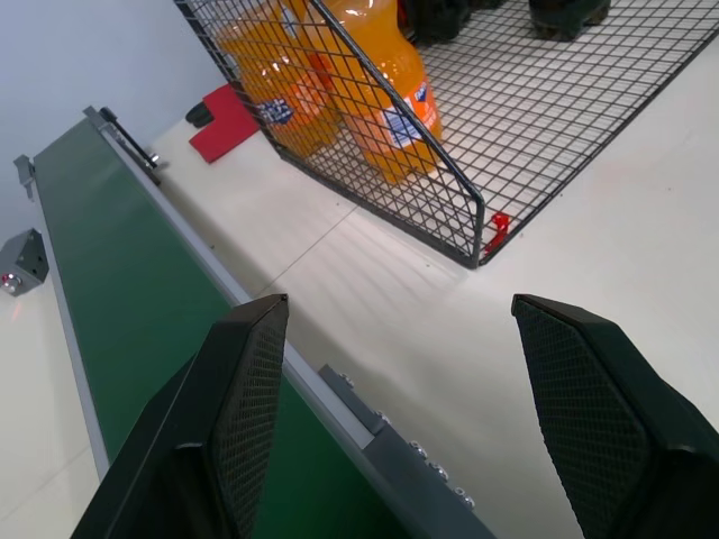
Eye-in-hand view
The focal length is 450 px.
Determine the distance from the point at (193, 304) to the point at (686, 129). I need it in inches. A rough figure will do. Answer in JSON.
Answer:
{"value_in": 11}
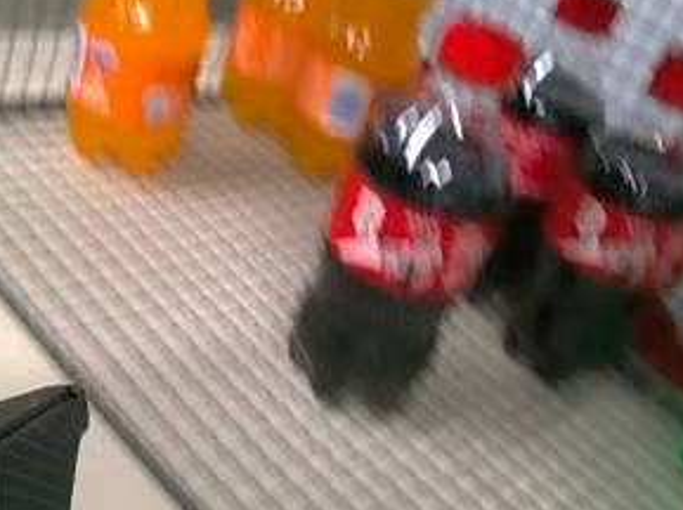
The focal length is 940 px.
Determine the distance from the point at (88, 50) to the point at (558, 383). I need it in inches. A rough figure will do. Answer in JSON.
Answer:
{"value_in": 11}
